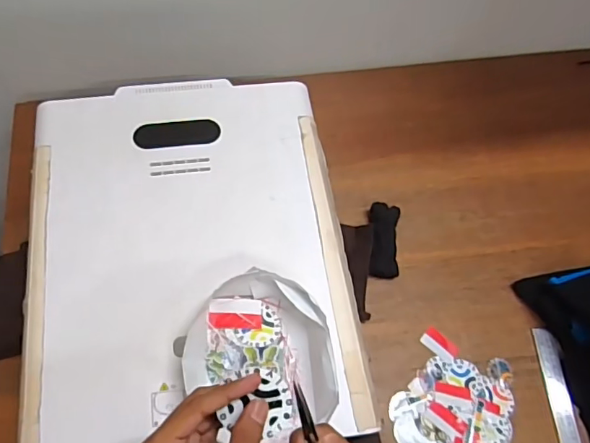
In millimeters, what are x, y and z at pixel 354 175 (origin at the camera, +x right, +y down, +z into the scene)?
(106, -83, 902)

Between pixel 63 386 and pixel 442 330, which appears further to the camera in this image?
pixel 442 330

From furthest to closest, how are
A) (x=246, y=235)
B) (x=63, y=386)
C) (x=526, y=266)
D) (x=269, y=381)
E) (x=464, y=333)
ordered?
1. (x=526, y=266)
2. (x=464, y=333)
3. (x=246, y=235)
4. (x=63, y=386)
5. (x=269, y=381)

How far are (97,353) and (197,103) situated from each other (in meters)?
0.38

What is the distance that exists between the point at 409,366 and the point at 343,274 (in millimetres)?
229

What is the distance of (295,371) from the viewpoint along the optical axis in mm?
565

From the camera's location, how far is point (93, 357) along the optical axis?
0.55 m

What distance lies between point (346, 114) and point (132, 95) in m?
0.41

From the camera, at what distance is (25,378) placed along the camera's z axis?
0.53 metres

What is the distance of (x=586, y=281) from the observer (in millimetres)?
771

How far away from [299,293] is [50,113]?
1.492ft

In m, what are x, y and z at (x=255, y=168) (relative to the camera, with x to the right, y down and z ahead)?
(-0.056, -0.074, 0.680)

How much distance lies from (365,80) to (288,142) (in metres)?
0.39

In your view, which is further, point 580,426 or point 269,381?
point 580,426

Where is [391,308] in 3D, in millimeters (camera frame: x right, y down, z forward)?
(151, 138, 796)

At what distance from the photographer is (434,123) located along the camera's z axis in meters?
0.98

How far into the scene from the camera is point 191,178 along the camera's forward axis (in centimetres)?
66.7

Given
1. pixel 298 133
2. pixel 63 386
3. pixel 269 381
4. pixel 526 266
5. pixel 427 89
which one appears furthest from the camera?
pixel 427 89

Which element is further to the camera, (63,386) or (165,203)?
(165,203)

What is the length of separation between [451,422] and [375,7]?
2.451 ft

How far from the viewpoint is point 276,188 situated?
26.35 inches

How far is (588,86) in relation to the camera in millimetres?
1048

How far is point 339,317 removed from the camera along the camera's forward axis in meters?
0.61
